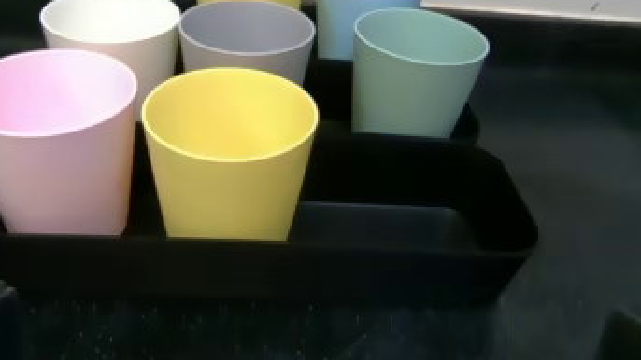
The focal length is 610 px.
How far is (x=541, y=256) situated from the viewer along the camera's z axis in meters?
0.362

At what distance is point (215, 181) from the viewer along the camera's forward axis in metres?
0.252

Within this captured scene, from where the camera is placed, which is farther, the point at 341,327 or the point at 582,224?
the point at 582,224

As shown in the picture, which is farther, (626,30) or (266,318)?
(626,30)

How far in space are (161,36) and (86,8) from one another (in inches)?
2.53

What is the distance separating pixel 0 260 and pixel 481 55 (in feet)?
0.895

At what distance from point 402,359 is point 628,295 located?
0.467 feet

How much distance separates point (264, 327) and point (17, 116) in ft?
0.505

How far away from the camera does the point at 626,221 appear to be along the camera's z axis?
0.406m

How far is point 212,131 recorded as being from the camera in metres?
0.307

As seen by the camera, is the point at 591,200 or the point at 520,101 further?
the point at 520,101

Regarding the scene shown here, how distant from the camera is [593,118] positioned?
0.525 metres

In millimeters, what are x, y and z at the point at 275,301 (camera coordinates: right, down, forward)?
(-23, 60, 304)

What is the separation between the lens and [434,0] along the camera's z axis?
0.514m

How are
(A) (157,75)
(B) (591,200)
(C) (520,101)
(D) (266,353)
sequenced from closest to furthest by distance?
(D) (266,353)
(A) (157,75)
(B) (591,200)
(C) (520,101)

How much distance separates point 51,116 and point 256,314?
0.140m

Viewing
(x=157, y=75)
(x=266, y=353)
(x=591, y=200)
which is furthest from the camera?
(x=591, y=200)

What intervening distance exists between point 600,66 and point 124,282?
0.463m

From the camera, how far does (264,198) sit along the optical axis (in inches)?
10.43

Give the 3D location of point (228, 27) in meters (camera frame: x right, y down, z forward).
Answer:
(-0.057, -0.095, 0.369)

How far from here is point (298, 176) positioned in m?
0.275

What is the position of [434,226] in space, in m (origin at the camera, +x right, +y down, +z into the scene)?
(0.065, 0.027, 0.360)

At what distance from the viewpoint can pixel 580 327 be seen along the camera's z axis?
1.046 feet
